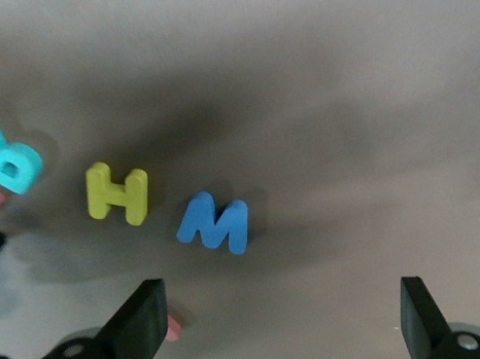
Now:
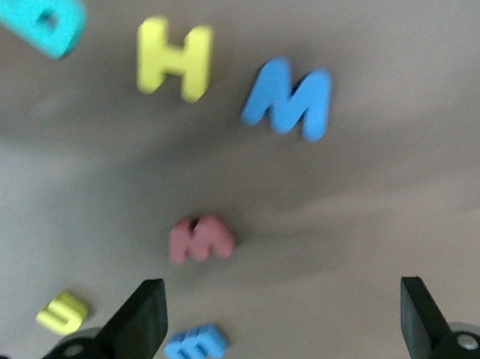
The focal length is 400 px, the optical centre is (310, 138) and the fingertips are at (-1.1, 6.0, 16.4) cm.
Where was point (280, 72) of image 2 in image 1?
[205, 204]
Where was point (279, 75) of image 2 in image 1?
[204, 207]
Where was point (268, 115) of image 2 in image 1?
[199, 235]
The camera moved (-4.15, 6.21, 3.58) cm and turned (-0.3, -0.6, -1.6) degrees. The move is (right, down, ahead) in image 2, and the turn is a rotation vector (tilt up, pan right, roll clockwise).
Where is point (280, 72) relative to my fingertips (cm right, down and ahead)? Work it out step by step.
Match in image 1: (205, 204)
Lens distortion: small
Without the rotation = (205, 204) rotated by (0.3, 0.6, 1.6) degrees = (208, 199)
Disparity in y = 199 - 72 = 127 px
Pixels from centre = 199 - 138 = 61 px
Depth = (focal length × move down - pixels from centre × move ahead) / disparity = (400 × 6.21 - 61 × 3.58) / 127 = (2484 - 218.38) / 127 = 2265.62 / 127 = 17.8 cm
Right of the camera = (x - centre x) × depth / focal length = (280 - 310) × 17.8 / 400 = -1.3 cm
Down from the camera = (y - centre y) × depth / focal length = (72 - 138) × 17.8 / 400 = -2.9 cm
Offset = (right, down, depth) - fingertips = (-1.3, -2.9, 17.8) - (-1.1, 6.0, 16.4) = (-0.2, -8.9, 1.4) cm
Is that point where the fingertips would close? no
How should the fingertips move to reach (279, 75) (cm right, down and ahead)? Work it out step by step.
Match in image 1: (204, 207)
Lens distortion: small
Without the rotation = (204, 207) rotated by (0.3, 0.6, 1.6) degrees = (207, 202)
Disparity in y = 202 - 75 = 127 px
Pixels from centre = 202 - 138 = 64 px
Depth = (focal length × move down - pixels from centre × move ahead) / disparity = (400 × 6.21 - 64 × 3.58) / 127 = (2484 - 229.12) / 127 = 2254.88 / 127 = 17.8 cm
Right of the camera = (x - centre x) × depth / focal length = (279 - 310) × 17.8 / 400 = -1.4 cm
Down from the camera = (y - centre y) × depth / focal length = (75 - 138) × 17.8 / 400 = -2.8 cm
Offset = (right, down, depth) - fingertips = (-1.4, -2.8, 17.8) - (-1.1, 6.0, 16.4) = (-0.3, -8.8, 1.4) cm
Is that point where the fingertips would close? no
